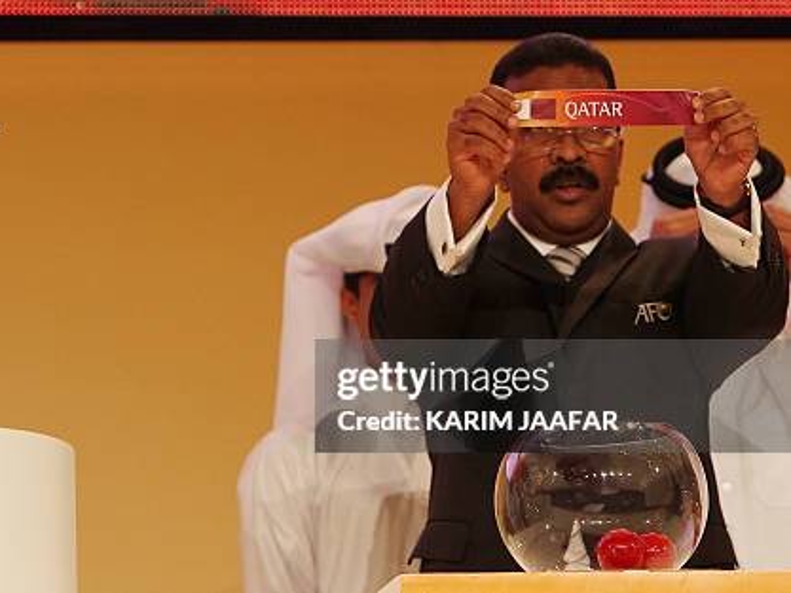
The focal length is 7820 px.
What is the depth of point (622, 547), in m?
9.760
